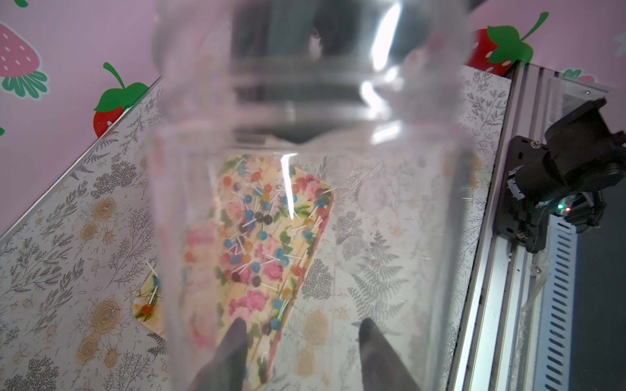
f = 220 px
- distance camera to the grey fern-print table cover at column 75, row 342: 316 millimeters
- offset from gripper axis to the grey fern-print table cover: Left 335 millimeters, down 225 millimeters
